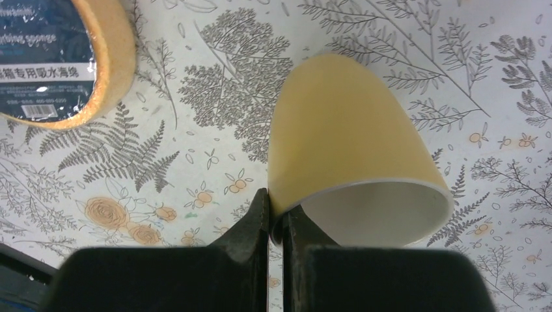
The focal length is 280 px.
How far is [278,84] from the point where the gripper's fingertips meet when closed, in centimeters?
8.9

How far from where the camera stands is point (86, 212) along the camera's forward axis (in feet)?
0.869

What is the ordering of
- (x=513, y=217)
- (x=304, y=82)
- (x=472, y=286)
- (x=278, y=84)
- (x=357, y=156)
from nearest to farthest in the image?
(x=472, y=286) → (x=357, y=156) → (x=304, y=82) → (x=278, y=84) → (x=513, y=217)

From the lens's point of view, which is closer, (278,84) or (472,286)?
(472,286)

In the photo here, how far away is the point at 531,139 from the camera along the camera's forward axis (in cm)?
22.3

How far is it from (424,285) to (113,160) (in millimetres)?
257

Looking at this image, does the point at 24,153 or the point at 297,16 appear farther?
the point at 24,153

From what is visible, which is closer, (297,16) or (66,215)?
(297,16)

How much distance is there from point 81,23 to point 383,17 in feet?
0.577

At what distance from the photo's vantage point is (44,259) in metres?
0.299

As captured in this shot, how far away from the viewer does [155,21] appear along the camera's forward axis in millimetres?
182

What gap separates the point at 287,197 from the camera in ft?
0.361

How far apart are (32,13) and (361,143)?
0.588 feet

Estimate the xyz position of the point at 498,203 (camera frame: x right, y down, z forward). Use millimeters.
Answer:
(203, 41, 256)

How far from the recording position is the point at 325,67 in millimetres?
159

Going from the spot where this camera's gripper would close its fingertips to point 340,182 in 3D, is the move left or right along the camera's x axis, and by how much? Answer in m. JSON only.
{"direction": "right", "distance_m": 0.023}

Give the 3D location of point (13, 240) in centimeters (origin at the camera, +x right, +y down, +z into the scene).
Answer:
(-27.1, 8.3, 28.5)

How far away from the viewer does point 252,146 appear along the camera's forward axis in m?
0.228

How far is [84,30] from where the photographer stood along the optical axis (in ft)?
0.486

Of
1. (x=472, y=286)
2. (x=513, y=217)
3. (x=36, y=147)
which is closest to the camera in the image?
(x=472, y=286)

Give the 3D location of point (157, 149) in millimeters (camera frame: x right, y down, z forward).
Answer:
(-99, -8, 230)

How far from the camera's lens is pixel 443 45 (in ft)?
0.617

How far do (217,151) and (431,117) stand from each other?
0.556ft

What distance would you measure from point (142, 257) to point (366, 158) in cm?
8.7

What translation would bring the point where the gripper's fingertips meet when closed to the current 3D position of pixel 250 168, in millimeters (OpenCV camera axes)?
(-23, -11, 89)

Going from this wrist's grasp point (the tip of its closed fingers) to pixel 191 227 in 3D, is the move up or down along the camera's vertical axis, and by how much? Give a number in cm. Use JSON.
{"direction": "down", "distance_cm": 4.8}

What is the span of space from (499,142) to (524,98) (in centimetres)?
3.7
